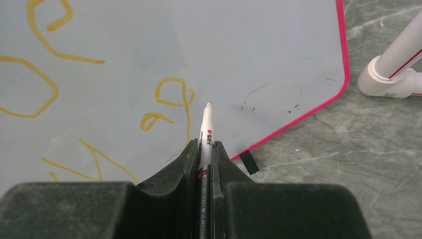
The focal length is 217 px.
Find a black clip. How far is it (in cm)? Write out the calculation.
Position in the image: (249, 161)
Endpoints: (243, 152), (255, 173)
Span in pixels = √((255 - 243)² + (173 - 152)²) = 24 px
Actual span ≈ 2.8 cm
Distance from the camera = focal length × actual span / span in pixels = 217 × 2.8 / 24 = 25.3 cm
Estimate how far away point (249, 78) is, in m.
0.208
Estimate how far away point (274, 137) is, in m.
0.280
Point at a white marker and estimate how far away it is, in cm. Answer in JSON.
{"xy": [206, 129], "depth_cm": 15.3}
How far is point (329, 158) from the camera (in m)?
0.256
